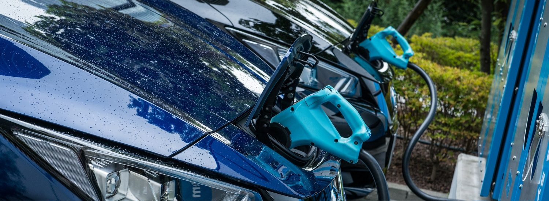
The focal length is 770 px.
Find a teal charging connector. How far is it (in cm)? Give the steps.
Position in the image: (322, 127)
Edge pixels: (283, 110), (367, 139)
Size in pixels = sqrt((367 - 283)^2 + (139 - 110)^2) = 89 px
Physical size ≈ 23.0 cm
Distance from the camera = focal length * physical size / size in pixels = 770 * 23.0 / 89 = 199.0 cm
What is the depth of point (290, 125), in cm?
199.0
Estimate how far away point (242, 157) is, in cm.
186.7
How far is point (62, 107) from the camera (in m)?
1.787
